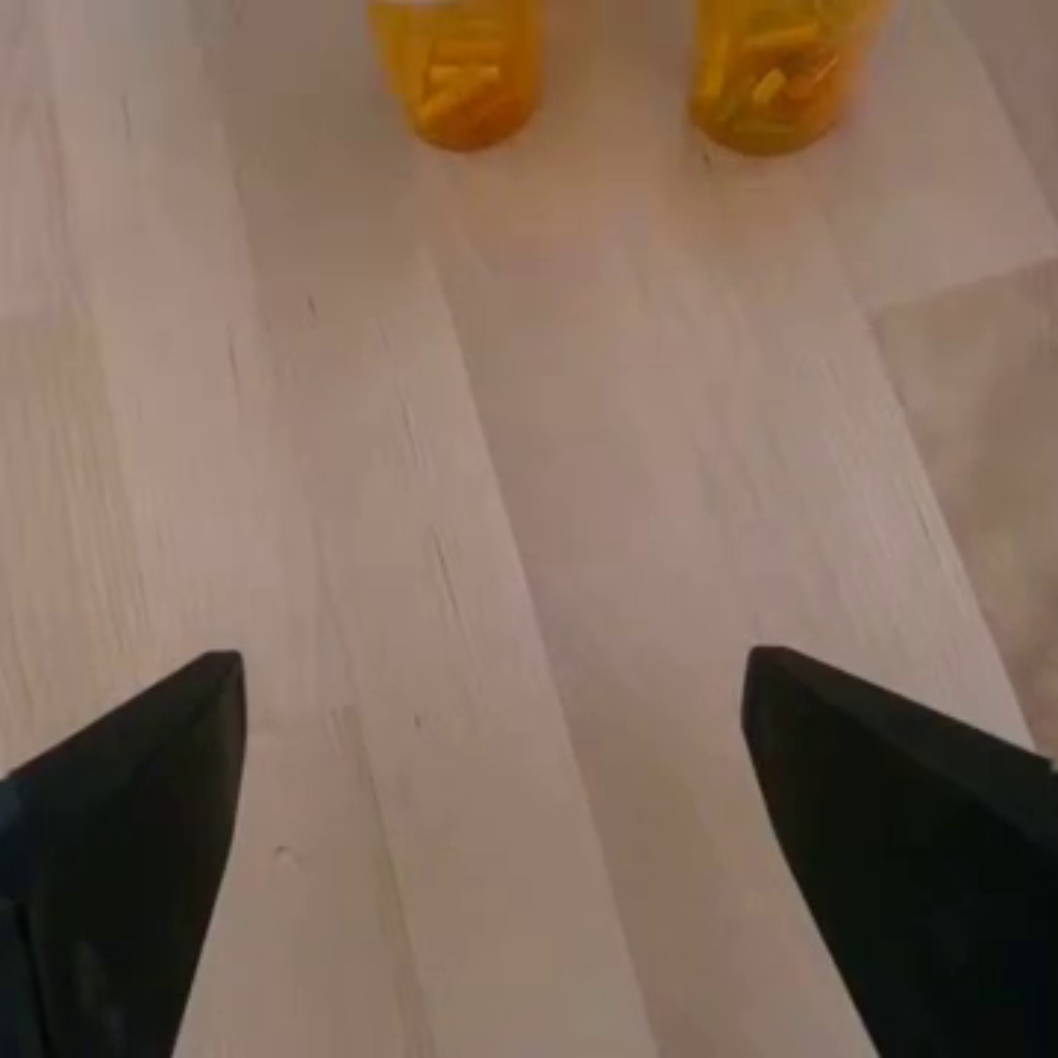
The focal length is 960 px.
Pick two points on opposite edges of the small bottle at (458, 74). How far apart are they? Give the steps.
True size ~ 3.7 cm
Edges: (389, 74), (539, 74)
Size in pixels = 539 - 389 = 150 px
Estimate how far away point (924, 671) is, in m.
0.201
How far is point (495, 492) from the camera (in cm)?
22.7
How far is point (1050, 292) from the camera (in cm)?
21.2
